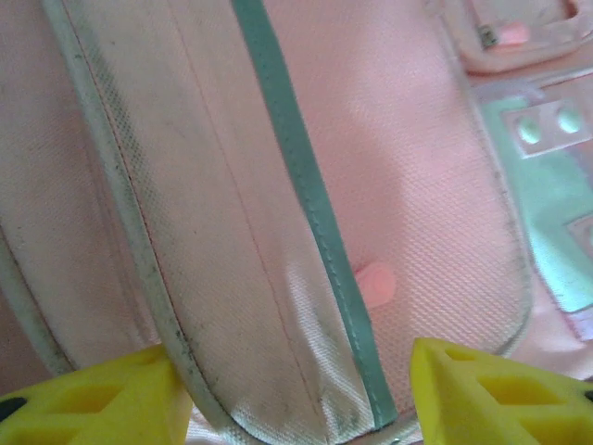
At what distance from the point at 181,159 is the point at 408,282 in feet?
0.285

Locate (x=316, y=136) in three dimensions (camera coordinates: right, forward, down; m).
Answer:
(0.007, 0.130, -0.030)

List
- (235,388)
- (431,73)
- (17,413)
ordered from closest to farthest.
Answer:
1. (17,413)
2. (235,388)
3. (431,73)

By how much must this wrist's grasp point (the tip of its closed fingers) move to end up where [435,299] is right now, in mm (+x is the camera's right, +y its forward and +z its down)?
(48, 36, -7)

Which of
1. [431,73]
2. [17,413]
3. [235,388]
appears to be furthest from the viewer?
[431,73]

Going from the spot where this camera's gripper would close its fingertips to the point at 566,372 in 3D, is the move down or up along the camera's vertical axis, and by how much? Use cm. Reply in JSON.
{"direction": "down", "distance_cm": 3.0}

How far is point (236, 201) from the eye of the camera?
9.1 cm

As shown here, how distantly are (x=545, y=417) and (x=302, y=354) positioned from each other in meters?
0.050

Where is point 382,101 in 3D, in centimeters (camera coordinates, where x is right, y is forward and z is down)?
(3.3, 14.1, -4.7)

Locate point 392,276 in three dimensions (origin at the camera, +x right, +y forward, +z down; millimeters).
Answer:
(33, 127, 19)

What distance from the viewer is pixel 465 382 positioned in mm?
67

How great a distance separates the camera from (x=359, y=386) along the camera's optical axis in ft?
0.303

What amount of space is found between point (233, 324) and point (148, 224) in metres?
0.029

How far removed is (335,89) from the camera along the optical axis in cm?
13.5

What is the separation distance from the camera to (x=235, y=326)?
8.4 cm

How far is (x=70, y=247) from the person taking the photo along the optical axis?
0.101m

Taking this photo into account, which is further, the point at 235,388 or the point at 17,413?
the point at 235,388

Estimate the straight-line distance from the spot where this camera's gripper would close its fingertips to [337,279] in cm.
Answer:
2.2

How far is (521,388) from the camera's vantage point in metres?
0.071

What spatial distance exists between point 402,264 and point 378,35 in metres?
0.092

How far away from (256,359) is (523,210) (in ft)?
0.457

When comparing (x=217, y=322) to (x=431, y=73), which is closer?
(x=217, y=322)

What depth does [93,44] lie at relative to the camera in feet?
0.276

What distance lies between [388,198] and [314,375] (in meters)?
0.071

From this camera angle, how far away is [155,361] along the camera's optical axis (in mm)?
79

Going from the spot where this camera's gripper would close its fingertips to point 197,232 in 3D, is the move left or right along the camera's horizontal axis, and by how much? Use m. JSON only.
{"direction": "left", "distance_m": 0.025}

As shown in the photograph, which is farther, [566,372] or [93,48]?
[566,372]
